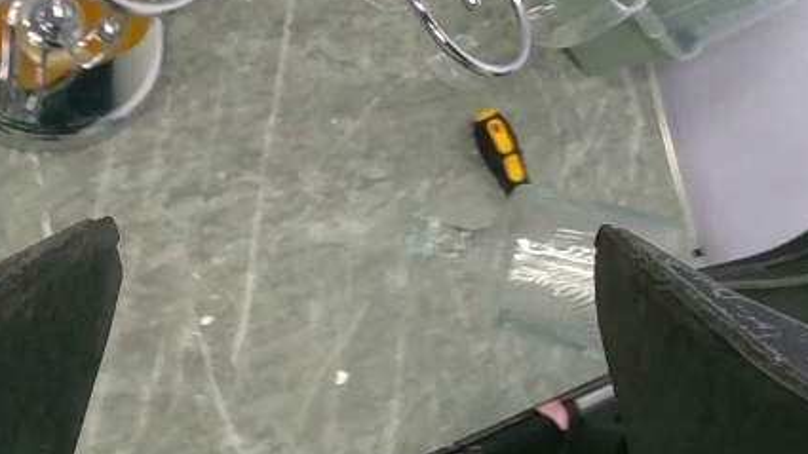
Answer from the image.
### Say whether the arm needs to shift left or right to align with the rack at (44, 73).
Left

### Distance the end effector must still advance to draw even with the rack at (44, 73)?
25.1 centimetres

